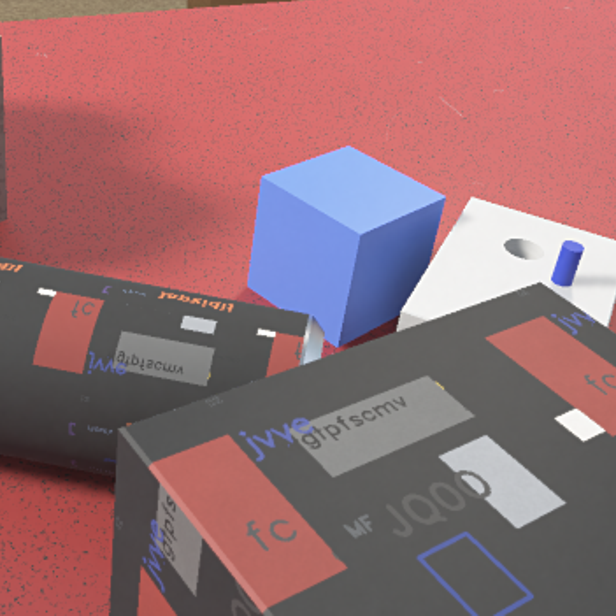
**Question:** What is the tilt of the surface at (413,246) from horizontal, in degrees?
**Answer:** roughly 90 deg

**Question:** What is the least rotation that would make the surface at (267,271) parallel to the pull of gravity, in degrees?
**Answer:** roughly 0 deg

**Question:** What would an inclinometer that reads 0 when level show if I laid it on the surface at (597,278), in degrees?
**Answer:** roughly 0 deg

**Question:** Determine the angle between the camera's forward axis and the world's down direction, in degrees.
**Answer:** roughly 56 deg

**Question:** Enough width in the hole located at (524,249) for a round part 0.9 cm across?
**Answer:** yes

